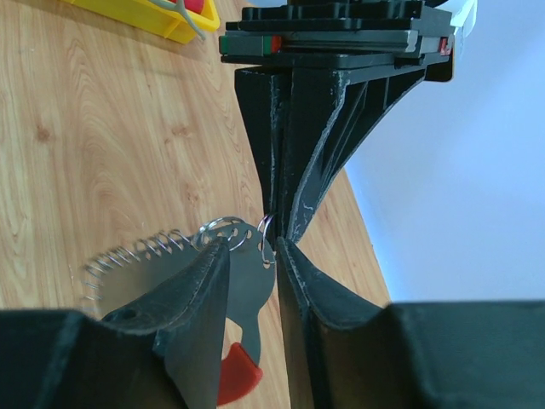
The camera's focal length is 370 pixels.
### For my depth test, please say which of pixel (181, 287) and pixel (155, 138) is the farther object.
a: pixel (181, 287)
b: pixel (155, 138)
b

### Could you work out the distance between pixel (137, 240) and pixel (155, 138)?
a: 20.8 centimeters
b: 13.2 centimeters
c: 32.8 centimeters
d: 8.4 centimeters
b

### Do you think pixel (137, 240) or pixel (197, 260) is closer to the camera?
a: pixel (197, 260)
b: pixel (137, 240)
a

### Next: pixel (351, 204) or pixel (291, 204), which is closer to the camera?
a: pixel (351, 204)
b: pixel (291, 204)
b

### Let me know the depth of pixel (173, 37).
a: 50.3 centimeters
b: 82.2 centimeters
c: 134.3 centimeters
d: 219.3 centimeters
a

